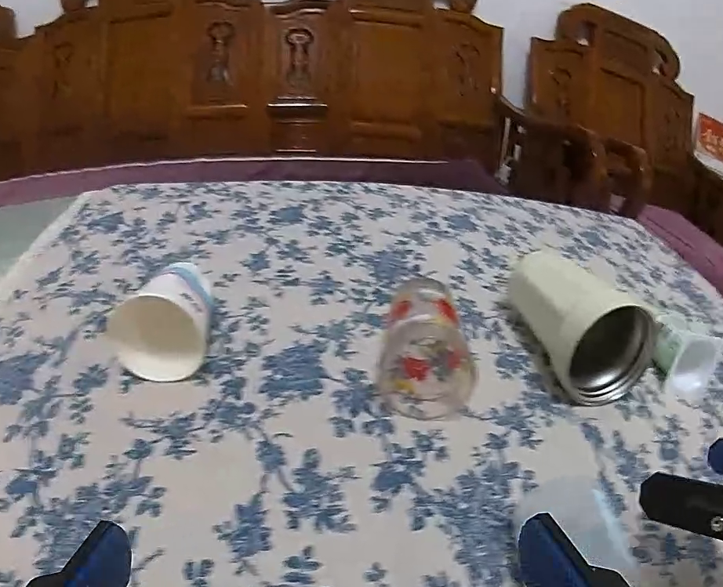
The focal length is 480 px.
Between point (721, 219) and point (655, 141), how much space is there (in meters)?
0.355

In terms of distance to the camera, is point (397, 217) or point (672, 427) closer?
point (672, 427)

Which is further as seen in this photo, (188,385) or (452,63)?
(452,63)

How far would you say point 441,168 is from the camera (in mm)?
1303

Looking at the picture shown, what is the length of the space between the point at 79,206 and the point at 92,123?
796mm

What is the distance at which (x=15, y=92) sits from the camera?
1128 mm

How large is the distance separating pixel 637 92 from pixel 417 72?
797 millimetres

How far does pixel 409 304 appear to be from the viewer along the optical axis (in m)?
0.344

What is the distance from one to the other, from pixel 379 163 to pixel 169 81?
0.647 meters

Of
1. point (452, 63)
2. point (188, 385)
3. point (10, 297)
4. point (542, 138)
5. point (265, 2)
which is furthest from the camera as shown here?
point (452, 63)

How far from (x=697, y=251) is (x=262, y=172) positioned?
1.142 meters

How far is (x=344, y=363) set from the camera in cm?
36.4

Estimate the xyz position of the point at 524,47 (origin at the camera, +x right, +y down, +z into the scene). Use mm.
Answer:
(525, -816, 1357)

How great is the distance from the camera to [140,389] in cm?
31.5

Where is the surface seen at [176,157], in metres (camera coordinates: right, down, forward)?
(-0.517, -0.411, 1.283)

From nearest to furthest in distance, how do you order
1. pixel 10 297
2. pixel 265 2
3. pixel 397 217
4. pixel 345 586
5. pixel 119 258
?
1. pixel 345 586
2. pixel 10 297
3. pixel 119 258
4. pixel 397 217
5. pixel 265 2

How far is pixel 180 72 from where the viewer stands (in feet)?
3.995

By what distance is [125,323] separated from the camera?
306 millimetres

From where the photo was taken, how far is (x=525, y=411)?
0.338 meters

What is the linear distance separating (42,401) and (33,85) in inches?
53.60

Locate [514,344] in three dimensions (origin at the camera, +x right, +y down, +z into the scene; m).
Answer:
(0.135, 0.042, 0.411)

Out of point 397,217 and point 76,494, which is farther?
point 397,217

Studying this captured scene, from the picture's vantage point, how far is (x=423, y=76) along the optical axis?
1320 mm
